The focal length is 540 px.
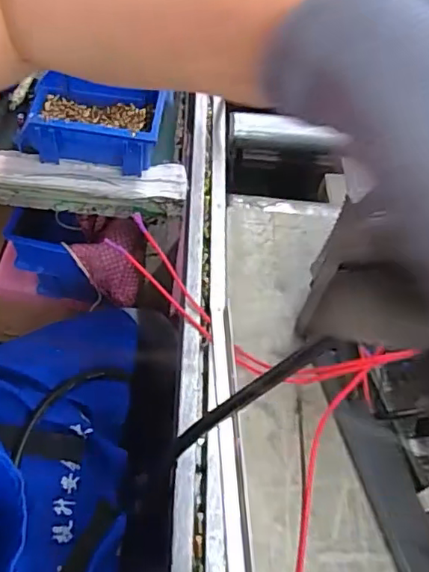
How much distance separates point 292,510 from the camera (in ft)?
1.588

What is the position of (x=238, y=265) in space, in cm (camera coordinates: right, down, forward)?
(2.0, -2.9, 58.8)

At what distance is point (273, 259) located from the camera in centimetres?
59.7

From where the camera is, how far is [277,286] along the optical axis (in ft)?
1.903

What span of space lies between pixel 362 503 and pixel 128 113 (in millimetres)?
433

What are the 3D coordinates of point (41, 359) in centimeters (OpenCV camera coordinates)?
(-20.2, 7.8, 62.7)

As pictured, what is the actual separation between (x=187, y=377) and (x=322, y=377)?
0.377ft

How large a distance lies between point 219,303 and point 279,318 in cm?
5.9

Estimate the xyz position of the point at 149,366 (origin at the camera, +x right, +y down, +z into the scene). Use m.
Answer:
(-0.087, 0.090, 0.707)

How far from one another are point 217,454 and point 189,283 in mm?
159

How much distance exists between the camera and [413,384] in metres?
0.531

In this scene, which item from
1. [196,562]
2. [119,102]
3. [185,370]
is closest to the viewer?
[196,562]

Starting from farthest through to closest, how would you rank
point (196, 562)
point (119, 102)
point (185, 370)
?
1. point (119, 102)
2. point (185, 370)
3. point (196, 562)

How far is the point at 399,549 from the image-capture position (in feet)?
1.584

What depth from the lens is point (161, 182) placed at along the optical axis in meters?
0.590

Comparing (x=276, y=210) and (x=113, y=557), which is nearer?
(x=113, y=557)

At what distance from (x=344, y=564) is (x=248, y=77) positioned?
39.8cm

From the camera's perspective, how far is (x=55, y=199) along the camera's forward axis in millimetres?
582

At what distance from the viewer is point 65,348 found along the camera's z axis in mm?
650

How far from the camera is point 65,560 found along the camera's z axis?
22.47 inches

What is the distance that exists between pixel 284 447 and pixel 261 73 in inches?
15.13
